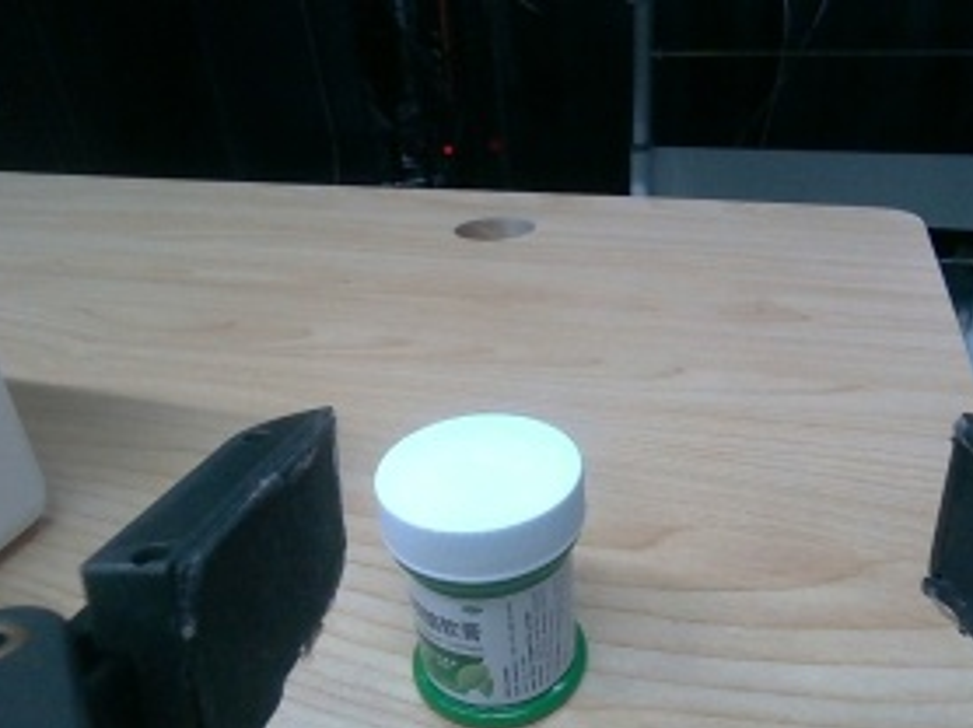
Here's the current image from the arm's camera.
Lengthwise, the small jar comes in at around 6.5 cm.
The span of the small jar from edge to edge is 3.2 cm.
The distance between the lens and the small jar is 14.4 cm.
